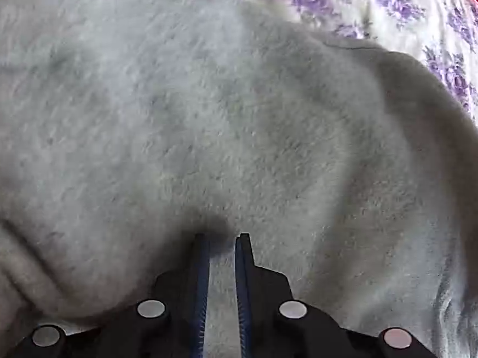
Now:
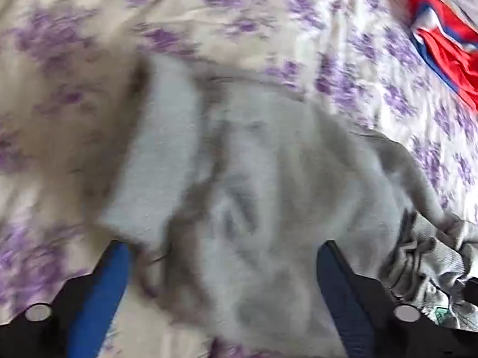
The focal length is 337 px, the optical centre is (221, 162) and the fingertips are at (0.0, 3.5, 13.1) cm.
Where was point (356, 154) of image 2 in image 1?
[338, 80]
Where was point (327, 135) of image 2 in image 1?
[275, 52]
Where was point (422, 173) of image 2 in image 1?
[452, 98]
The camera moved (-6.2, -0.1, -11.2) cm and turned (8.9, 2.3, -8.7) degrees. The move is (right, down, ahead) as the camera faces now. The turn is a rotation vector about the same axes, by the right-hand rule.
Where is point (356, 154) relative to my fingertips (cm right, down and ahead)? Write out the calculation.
Same point in image 1: (338, 80)
Lens distortion: too large to triangulate
Depth: about 26.9 cm
Right of the camera: about 11.5 cm
Down from the camera: about -0.7 cm
Offset = (right, down, depth) - fingertips = (11.5, -0.7, 26.9) - (0.0, 3.5, 13.1) = (11.5, -4.2, 13.8) cm
Between the fingers? no
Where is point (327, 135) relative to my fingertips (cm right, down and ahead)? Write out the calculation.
Same point in image 1: (275, 52)
Lens distortion: small
Corrected for the turn = (275, 52) rotated by (-8.9, -2.3, 8.7) degrees = (271, 116)
Parallax in x = 271 - 327 = -56 px
Pixels from centre = 271 - 221 = 50 px
Depth = (focal length * move right - pixels from centre * move ahead) / parallax = (337 * (-6.2) - 50 * (-11.2)) / (-56) = (-2089.4 - (-560)) / (-56) = -1529.4 / (-56) = 27.3 cm
Right of the camera: about 9.0 cm
Down from the camera: about -2.3 cm
Offset = (right, down, depth) - fingertips = (9.0, -2.3, 27.3) - (0.0, 3.5, 13.1) = (9.0, -5.8, 14.2) cm
Between the fingers? no
